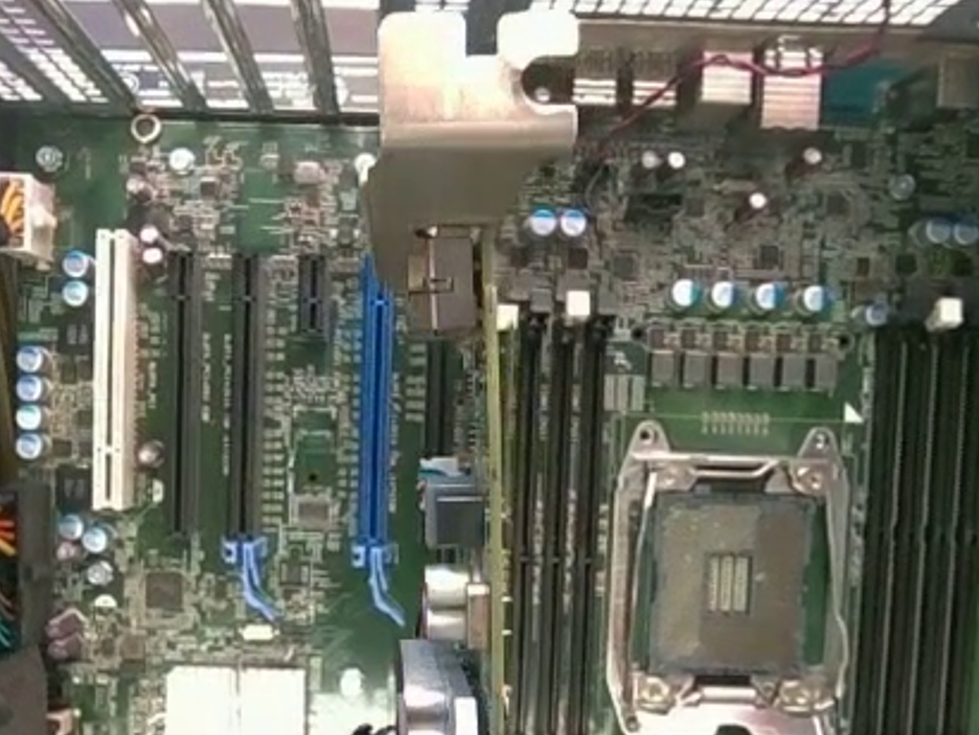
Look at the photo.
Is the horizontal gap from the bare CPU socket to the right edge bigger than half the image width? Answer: no
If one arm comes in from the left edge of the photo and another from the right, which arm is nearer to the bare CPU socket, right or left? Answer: right
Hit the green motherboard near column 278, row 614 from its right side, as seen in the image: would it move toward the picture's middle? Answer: no
